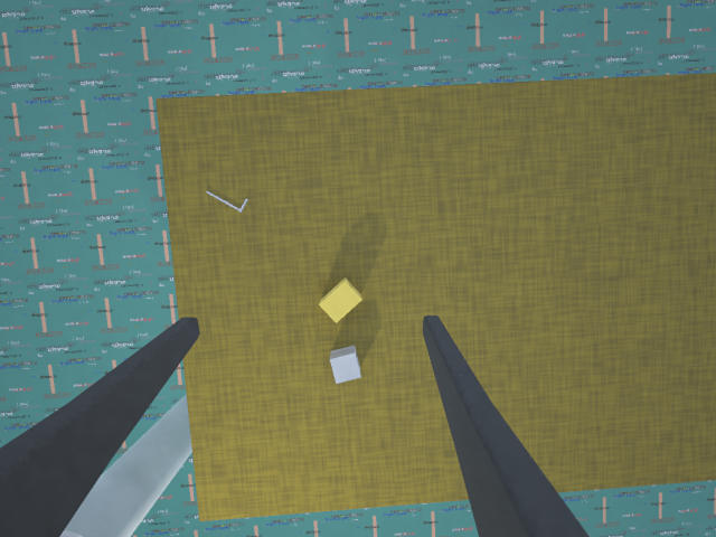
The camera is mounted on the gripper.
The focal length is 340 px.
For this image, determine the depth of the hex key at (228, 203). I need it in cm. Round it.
39

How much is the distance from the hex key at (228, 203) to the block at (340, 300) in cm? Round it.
17

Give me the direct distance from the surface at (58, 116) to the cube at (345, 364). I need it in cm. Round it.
145

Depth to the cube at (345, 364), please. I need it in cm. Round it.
38

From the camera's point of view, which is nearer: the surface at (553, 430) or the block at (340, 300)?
block at (340, 300)

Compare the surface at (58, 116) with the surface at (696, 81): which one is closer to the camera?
surface at (696, 81)

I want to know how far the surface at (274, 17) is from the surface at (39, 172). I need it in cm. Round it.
99

